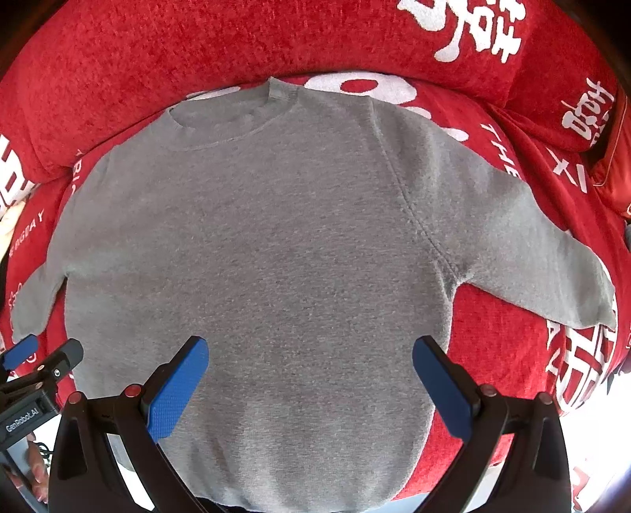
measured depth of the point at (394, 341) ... 16.2 cm
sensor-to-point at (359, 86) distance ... 21.3 cm
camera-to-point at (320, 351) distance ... 16.4 cm
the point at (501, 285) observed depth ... 16.3 cm
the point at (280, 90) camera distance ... 20.6 cm
